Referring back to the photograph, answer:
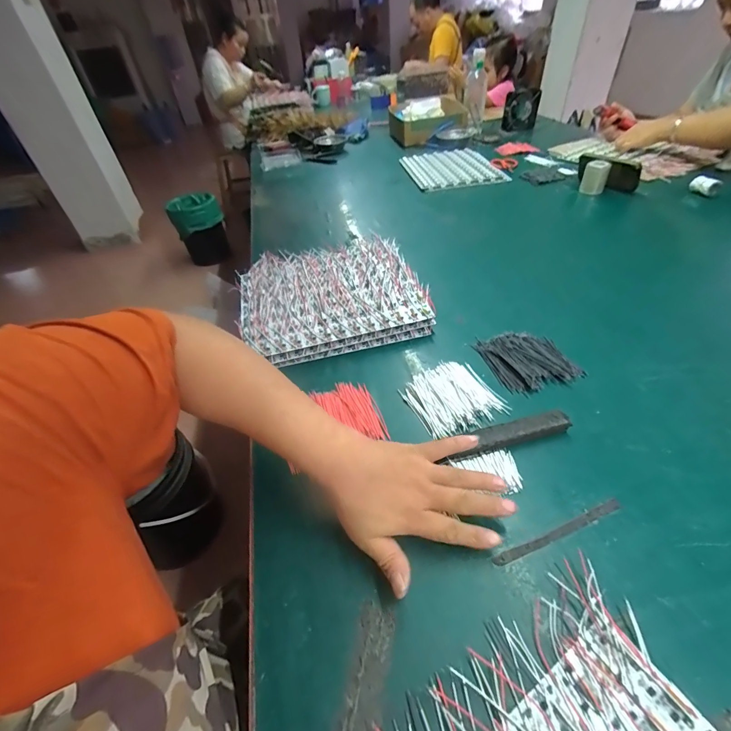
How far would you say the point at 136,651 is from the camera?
0.215 metres

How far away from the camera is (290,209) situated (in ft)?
3.390

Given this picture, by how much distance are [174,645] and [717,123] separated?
1.480 meters

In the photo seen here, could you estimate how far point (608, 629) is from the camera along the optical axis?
0.279 metres

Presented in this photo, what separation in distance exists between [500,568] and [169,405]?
325mm

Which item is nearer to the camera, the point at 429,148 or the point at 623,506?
the point at 623,506

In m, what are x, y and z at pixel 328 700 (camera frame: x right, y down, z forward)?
(-0.028, 0.247, 0.268)

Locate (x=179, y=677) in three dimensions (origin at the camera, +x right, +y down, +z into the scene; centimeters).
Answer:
(-11.9, 19.8, 23.1)

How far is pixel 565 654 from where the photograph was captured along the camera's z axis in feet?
0.906

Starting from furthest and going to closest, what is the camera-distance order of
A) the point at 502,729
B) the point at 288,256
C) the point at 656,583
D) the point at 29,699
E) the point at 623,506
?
the point at 288,256 → the point at 623,506 → the point at 656,583 → the point at 502,729 → the point at 29,699

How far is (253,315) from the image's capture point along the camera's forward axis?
23.04 inches

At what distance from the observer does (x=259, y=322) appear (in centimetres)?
55.4

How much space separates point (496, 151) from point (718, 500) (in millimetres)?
1256

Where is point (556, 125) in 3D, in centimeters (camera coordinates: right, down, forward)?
(82.3, -104.0, 155.4)

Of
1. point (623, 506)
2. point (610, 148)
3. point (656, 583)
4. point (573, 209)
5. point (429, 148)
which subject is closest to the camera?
point (656, 583)

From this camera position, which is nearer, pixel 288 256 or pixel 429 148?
pixel 288 256

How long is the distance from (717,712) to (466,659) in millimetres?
165

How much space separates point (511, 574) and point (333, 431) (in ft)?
0.654

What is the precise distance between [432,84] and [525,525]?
2.744 meters

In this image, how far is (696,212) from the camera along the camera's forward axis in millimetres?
876

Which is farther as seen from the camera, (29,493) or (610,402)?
(610,402)

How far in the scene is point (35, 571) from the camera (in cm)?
18.2

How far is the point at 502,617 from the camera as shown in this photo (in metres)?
0.296
